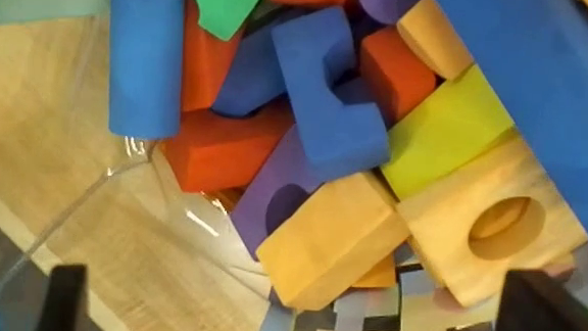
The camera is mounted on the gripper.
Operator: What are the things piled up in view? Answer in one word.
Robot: Blocks
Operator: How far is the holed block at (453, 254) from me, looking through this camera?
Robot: 39.2 cm
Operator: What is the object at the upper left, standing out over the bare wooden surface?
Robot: It is a blue cylinder-shaped block.
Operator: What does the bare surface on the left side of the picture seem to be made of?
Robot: Light-coloured wood
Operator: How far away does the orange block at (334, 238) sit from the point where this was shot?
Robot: 39.8 cm
